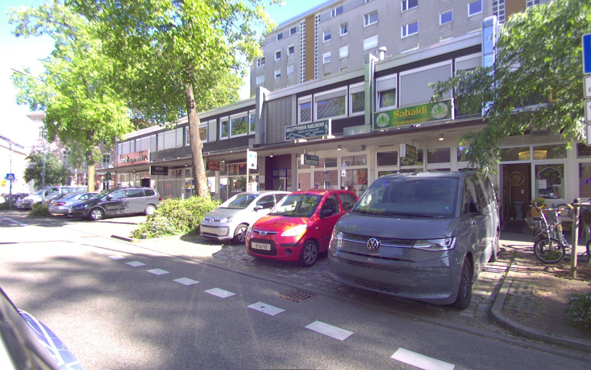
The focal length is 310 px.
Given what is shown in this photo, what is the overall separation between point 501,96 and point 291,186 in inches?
489

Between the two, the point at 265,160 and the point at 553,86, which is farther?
the point at 265,160

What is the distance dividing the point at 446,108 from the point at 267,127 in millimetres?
11020

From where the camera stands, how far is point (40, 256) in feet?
23.5

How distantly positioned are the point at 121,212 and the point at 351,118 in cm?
1348

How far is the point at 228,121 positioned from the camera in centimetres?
2121

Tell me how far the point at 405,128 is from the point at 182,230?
8701mm

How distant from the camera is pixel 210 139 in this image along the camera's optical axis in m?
22.7

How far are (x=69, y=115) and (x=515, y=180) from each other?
24.2 metres

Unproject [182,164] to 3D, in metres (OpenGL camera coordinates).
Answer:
(-8.14, 1.44, -23.17)

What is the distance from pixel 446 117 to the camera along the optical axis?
1050cm

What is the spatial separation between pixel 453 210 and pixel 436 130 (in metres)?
7.65

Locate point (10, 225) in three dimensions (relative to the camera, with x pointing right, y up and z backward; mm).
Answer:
(-13213, -1884, -14483)

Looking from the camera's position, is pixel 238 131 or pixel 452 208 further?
pixel 238 131

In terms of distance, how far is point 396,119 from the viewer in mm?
11629

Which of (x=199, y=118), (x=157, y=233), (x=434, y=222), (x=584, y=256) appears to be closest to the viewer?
(x=434, y=222)

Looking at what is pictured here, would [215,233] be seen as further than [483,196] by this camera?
Yes

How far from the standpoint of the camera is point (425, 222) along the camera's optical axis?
394cm

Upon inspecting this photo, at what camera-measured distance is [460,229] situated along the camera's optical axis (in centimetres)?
386

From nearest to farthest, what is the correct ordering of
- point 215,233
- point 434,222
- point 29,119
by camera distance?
point 434,222
point 215,233
point 29,119

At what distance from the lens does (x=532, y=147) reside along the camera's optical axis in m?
10.5

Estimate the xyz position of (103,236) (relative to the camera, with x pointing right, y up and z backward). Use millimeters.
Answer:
(-6629, -1798, -10879)

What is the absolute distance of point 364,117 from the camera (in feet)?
48.3
